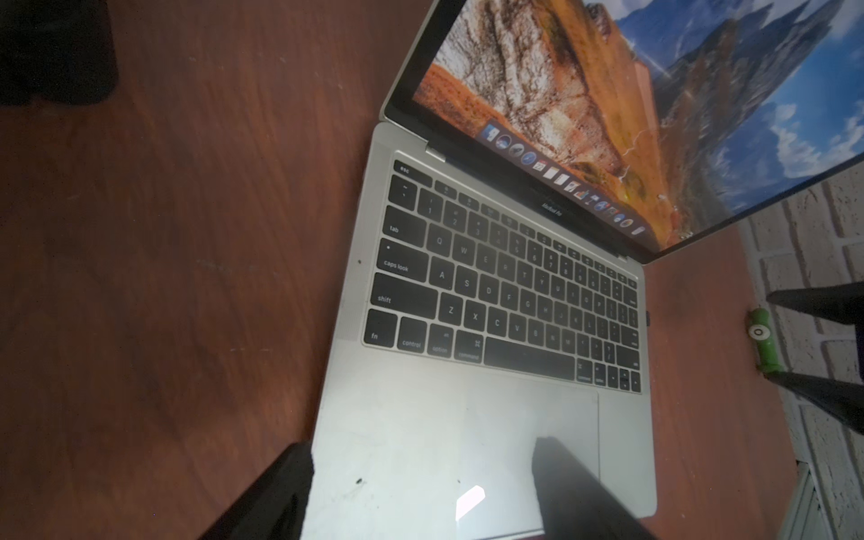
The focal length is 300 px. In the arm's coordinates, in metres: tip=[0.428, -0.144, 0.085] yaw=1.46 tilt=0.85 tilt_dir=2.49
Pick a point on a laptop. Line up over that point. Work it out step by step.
Laptop: at (574, 141)
Where the gripper would land: (357, 414)
Gap right in the image: about 0.118 m
Gap up in the image: about 0.154 m
Image right, in the arm's axes = (cos(yaw), sin(yaw)) = (cos(1.46), sin(1.46)) = (0.111, 0.994)
Image up, in the arm's axes = (-sin(yaw), cos(yaw)) = (-0.994, 0.111)
Move = gap right * image right + gap up * image up = 0.118 * (0.111, 0.994) + 0.154 * (-0.994, 0.111) = (-0.140, 0.134) m
Goal = tip + move = (0.428, -0.144) + (-0.140, 0.134) = (0.288, -0.010) m
Distance to move = sqrt((-0.140)^2 + 0.134^2) = 0.194 m
Lined up before the move (within 0.02 m)? 0.194 >= 0.02, so no
